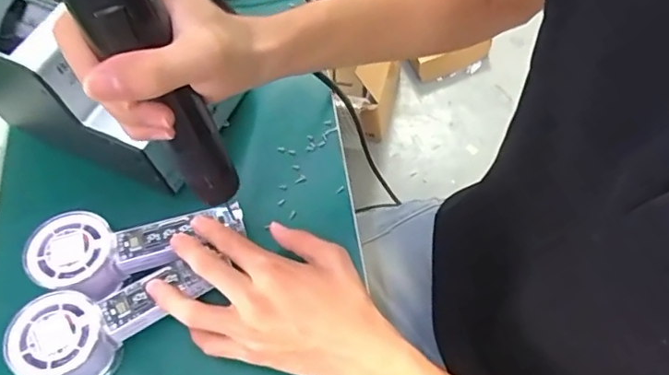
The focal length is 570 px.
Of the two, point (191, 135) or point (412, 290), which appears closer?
point (191, 135)

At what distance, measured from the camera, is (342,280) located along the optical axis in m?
0.40

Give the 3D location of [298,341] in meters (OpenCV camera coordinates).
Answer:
(-0.023, 0.102, 0.385)

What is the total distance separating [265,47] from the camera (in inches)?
12.76

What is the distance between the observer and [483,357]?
0.42 metres

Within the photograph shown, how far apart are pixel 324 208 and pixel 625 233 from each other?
10.55 inches

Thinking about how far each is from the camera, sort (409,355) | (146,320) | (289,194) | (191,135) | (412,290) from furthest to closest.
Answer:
(412,290) → (289,194) → (146,320) → (409,355) → (191,135)

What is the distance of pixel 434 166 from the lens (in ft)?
4.36

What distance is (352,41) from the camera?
36.8 cm

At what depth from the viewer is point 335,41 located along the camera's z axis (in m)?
0.36

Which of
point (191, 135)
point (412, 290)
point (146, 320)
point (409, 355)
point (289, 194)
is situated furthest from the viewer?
point (412, 290)

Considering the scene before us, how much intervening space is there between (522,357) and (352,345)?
0.12 m

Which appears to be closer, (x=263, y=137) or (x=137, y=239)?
(x=137, y=239)

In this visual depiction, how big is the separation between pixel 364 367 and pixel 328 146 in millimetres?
200

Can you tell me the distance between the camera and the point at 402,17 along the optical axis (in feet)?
1.26

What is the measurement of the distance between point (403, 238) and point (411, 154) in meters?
0.76

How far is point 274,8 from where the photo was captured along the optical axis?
59.2 cm

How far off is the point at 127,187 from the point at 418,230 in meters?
0.30

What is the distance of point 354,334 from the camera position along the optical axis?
15.09 inches

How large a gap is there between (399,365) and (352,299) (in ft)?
0.17

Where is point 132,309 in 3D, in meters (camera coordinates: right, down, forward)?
(-0.141, 0.085, 0.417)

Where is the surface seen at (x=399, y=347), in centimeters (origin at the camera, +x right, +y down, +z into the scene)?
(4.3, 10.6, 37.9)

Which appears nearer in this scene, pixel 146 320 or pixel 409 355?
pixel 409 355
